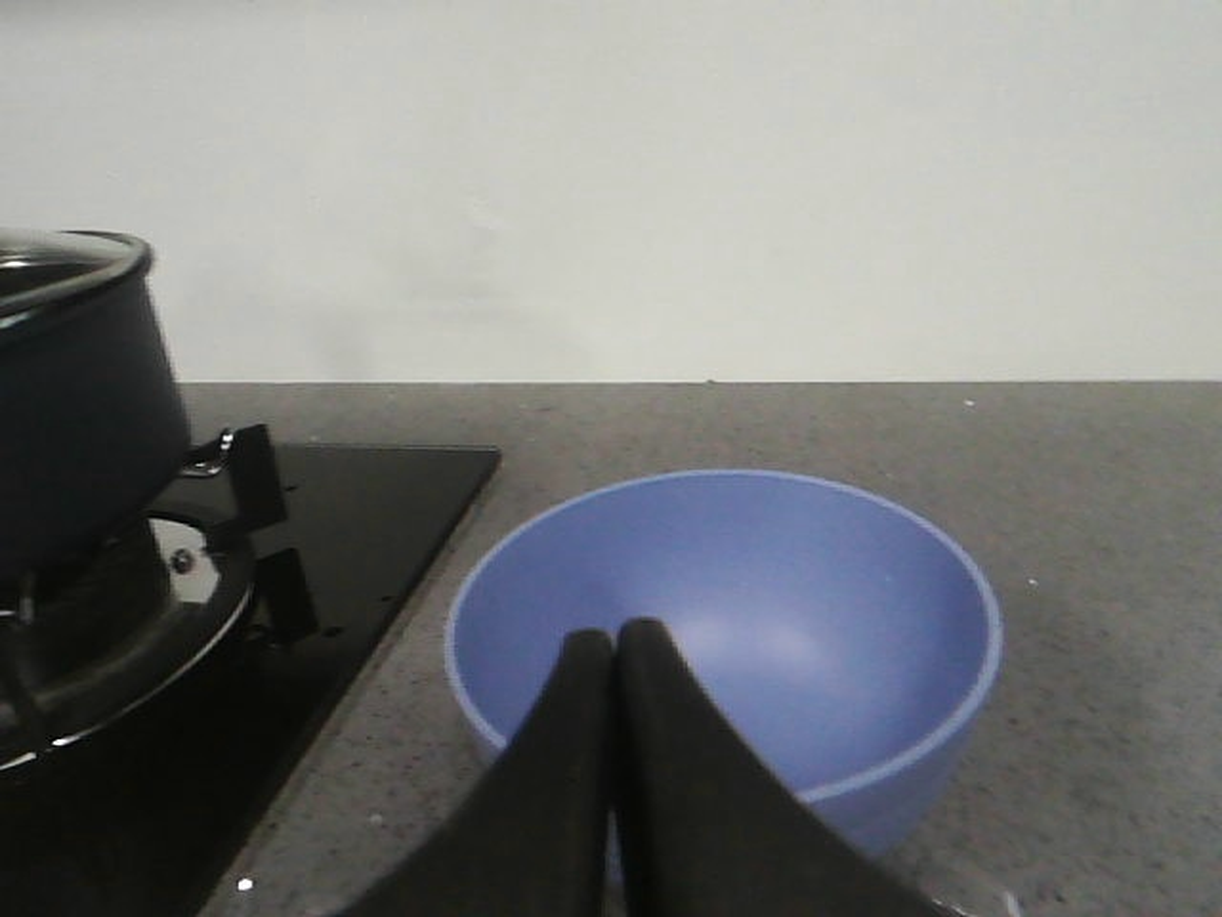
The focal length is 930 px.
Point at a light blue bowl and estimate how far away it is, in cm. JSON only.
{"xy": [829, 616], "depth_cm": 30.8}
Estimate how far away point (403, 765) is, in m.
0.315
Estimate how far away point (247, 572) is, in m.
0.403
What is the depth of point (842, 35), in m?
0.489
